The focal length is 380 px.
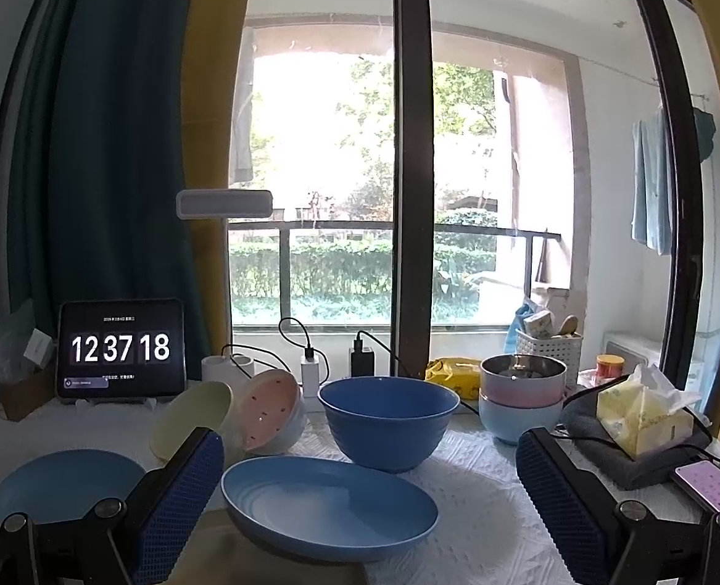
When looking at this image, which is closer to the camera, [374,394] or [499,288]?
[374,394]

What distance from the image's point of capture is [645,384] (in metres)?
0.373

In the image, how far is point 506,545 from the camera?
0.855 feet

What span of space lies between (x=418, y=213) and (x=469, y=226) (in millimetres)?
1602

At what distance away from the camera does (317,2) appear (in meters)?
1.708

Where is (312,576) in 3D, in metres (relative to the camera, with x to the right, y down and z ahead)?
(-0.039, 0.223, 0.237)

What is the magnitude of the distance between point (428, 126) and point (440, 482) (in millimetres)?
632

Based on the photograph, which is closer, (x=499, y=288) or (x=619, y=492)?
(x=619, y=492)

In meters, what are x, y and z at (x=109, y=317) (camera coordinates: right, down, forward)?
(-0.438, 0.036, 0.560)

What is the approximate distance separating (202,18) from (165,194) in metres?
0.339

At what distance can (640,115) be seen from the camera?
1.842 m

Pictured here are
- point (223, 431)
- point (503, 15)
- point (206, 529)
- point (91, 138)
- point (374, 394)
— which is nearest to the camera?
point (206, 529)

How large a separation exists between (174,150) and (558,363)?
660mm

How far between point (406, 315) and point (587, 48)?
2.530 m

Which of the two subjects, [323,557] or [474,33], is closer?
[323,557]

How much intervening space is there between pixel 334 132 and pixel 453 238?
95.6 cm

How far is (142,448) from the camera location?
0.407m

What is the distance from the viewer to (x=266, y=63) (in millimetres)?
1679

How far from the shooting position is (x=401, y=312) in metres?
0.738

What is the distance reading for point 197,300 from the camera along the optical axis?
2.012 ft

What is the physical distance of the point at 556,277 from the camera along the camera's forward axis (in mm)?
2209

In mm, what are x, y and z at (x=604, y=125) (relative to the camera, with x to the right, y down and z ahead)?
(1576, -1125, 1929)

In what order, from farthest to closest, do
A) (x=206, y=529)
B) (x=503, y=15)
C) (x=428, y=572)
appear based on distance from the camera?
(x=503, y=15), (x=206, y=529), (x=428, y=572)
